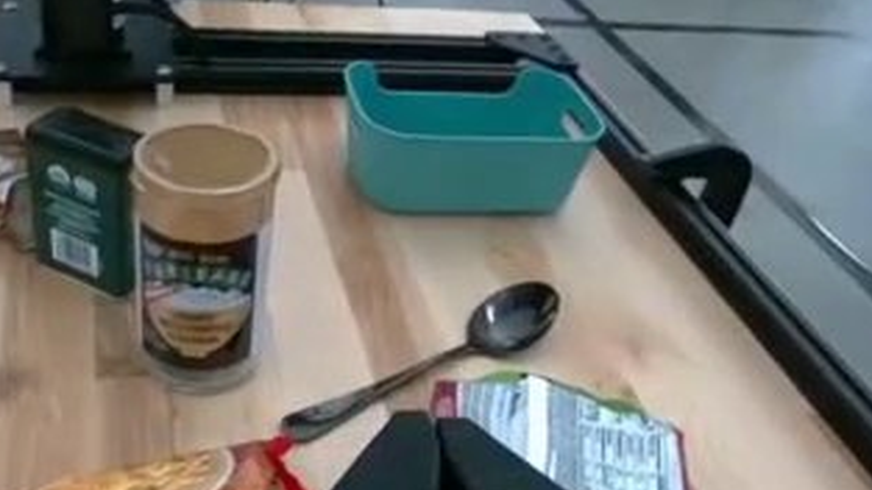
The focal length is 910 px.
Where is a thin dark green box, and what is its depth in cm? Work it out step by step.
Pixel: (82, 146)
Endpoints: (79, 279), (82, 112)
Size in pixels = sqrt((82 - 79)^2 + (279 - 112)^2) = 167 px
True size ≈ 8.5 cm
Depth = focal length * true size / size in pixels = 910 * 8.5 / 167 = 46.3 cm
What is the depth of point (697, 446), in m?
0.435
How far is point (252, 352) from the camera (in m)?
0.422
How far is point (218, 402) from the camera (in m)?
0.418
